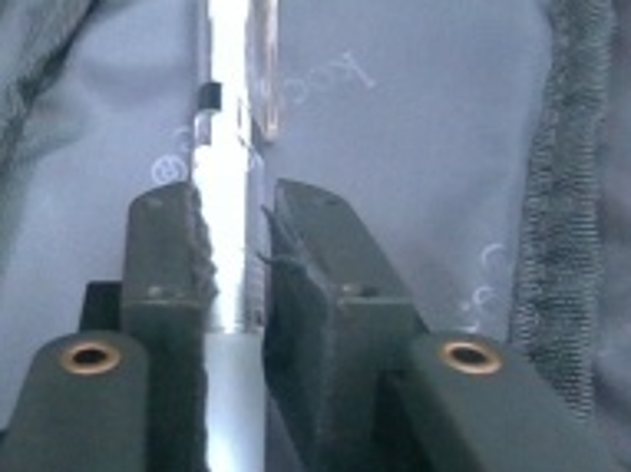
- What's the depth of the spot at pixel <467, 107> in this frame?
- roughly 12.8 cm
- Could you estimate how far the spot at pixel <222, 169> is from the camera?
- roughly 9.5 cm
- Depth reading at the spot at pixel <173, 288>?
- roughly 7.8 cm
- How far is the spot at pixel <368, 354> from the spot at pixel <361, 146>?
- roughly 5.6 cm
